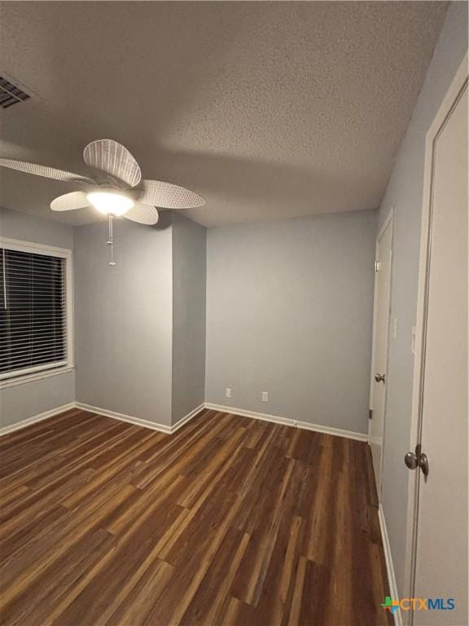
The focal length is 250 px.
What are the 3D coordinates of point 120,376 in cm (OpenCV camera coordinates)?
(-145, 81, 312)

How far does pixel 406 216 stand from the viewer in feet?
4.26

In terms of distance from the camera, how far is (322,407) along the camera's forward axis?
2.87 meters

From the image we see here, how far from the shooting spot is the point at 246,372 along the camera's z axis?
10.6ft

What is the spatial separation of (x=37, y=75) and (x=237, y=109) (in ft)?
2.90

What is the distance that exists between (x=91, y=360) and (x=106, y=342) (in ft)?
1.27

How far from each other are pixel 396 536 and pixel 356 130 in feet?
7.19

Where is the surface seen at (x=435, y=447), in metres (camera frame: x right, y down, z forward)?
(0.66, 0.44, 0.81)

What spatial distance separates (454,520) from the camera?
2.15ft

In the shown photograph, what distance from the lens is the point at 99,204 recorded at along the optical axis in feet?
5.02

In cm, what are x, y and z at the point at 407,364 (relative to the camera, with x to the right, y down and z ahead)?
(83, 25, 118)

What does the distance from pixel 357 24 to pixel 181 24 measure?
600 mm

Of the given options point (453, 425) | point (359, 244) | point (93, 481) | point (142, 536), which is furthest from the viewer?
point (359, 244)

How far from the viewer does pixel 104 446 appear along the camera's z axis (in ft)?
8.35

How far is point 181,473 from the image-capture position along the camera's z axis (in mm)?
2146

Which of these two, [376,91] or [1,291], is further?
[1,291]

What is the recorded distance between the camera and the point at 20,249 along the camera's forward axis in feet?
9.37

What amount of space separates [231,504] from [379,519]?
103 centimetres

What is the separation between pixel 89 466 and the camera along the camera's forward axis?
7.29 ft

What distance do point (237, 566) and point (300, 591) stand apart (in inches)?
13.4

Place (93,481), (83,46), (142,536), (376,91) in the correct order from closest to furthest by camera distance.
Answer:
(83,46) < (376,91) < (142,536) < (93,481)

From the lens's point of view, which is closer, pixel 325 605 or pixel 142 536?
pixel 325 605

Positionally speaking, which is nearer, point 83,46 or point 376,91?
point 83,46
